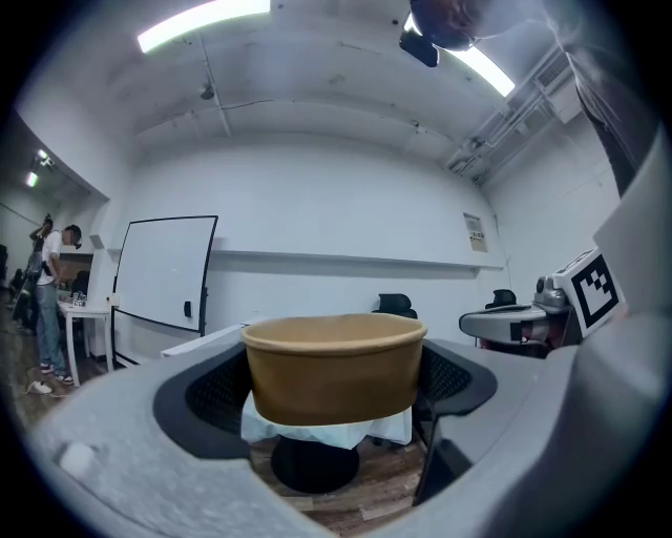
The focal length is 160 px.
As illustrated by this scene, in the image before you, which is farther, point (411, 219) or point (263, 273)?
point (411, 219)

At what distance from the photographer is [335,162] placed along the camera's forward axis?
1.645 metres

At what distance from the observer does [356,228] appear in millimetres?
1485

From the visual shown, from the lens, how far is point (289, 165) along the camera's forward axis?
152.9cm

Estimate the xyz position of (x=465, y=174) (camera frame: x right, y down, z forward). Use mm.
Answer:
(2264, -1619, 2089)

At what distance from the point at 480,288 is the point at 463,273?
1.288ft

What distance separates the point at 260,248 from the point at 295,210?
1.561ft

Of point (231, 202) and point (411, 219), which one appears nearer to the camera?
point (231, 202)

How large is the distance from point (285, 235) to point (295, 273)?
356 millimetres

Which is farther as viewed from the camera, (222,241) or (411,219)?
(411,219)

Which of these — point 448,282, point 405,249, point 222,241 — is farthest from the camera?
point 448,282

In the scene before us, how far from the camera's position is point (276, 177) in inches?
57.85

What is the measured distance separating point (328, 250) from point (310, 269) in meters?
0.254

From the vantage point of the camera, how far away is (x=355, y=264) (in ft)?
5.109

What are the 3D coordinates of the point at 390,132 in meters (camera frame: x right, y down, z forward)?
(0.715, -1.792, 1.682)

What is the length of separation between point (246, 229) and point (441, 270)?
86.02 inches

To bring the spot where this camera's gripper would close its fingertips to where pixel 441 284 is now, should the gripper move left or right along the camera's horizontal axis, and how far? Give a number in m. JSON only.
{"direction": "right", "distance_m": 1.257}

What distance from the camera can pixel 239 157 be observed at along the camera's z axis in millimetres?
1457

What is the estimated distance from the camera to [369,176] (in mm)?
1682

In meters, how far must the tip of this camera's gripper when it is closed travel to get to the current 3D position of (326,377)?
0.060

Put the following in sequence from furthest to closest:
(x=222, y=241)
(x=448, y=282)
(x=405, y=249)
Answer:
(x=448, y=282) > (x=405, y=249) > (x=222, y=241)

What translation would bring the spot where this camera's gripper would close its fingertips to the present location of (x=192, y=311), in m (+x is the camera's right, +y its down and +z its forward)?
(-1.063, 0.274, 0.797)

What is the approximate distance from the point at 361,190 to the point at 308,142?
37.77 inches

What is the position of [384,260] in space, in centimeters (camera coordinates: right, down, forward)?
(47.6, -7.0, 152.1)

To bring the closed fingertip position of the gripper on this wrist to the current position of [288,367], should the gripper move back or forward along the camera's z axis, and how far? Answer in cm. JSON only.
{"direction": "back", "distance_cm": 5.7}

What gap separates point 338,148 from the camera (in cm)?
171.4

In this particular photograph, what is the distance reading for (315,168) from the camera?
157.4 cm
